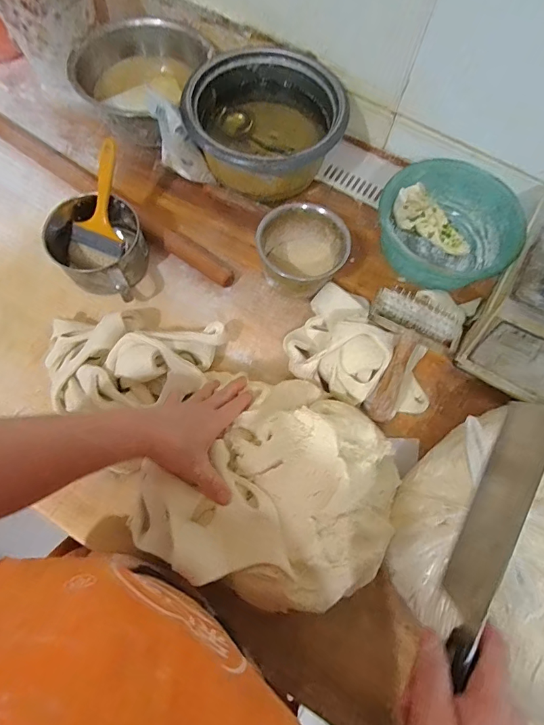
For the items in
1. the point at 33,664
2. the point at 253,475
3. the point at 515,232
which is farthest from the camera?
the point at 515,232

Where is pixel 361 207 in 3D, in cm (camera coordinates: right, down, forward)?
(15.7, -27.3, 70.3)

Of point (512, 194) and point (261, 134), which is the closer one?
point (512, 194)

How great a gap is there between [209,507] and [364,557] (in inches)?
6.86

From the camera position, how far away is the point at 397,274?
0.657 meters

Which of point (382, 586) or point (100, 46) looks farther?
point (100, 46)

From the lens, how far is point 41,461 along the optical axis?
0.322 meters

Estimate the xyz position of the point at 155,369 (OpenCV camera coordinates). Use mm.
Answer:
(-150, 9, 513)

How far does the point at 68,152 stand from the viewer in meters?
0.734

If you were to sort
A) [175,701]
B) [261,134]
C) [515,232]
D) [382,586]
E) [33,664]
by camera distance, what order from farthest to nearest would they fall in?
[261,134], [515,232], [382,586], [175,701], [33,664]

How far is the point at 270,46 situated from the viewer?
2.152 ft

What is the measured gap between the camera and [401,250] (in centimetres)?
59.9

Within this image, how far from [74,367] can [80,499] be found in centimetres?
17.1

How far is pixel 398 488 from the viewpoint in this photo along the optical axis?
0.505 meters

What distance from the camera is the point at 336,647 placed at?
0.485 m

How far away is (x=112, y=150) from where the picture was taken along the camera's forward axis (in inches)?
22.30

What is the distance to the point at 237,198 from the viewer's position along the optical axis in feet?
2.211

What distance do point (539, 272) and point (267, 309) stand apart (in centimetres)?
37.4

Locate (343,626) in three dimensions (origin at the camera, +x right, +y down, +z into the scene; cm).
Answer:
(8.8, 32.6, 49.4)

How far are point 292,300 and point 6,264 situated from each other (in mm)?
459

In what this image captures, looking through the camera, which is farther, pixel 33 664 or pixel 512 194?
pixel 512 194

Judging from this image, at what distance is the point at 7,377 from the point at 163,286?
26.0cm

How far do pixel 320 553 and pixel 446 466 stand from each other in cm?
20.4
